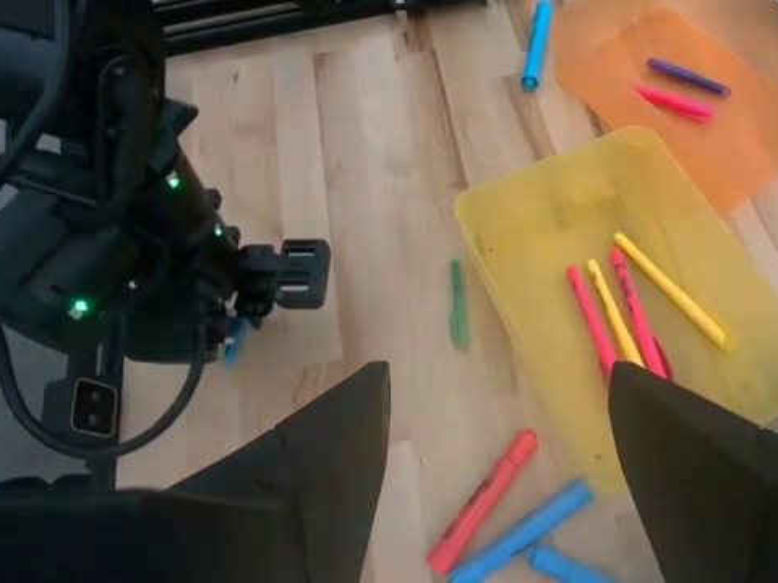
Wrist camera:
Relative to the gripper's current aim, how far over and up or down is the blue marker at (572,496)?
a. left 7.5 cm, up 21.7 cm
b. right 7.5 cm, down 21.7 cm
c. right 7.5 cm, up 21.7 cm
d. left 7.5 cm, down 21.7 cm
b. right 7.5 cm, down 21.7 cm
Up or down, going by the wrist camera, to point the end effector at the red marker at (443,557)?
a. up
b. down
b. down
How far does the hand need to go straight ahead to be even with the yellow bin at (543,217)?
a. 39.4 cm
b. 77.3 cm
a. 39.4 cm
What distance along the pointing axis separates the jaws from the red marker at (443,557)?
a. 2.1 cm
b. 18.5 cm
c. 4.3 cm
d. 8.9 cm
b. 18.5 cm
Along the tool's pointing axis, how far past the tip is the blue marker at (572,496)?
a. 21.1 cm
b. 4.3 cm
c. 7.3 cm
d. 12.4 cm
a. 21.1 cm
What's the horizontal offset of the yellow bin at (543,217) from the tool tip in this view?
a. left 7.3 cm
b. right 7.3 cm
b. right 7.3 cm
The gripper needs to line up with the red marker at (443,557); what side-to-side move does that take?
Left 1.9 cm
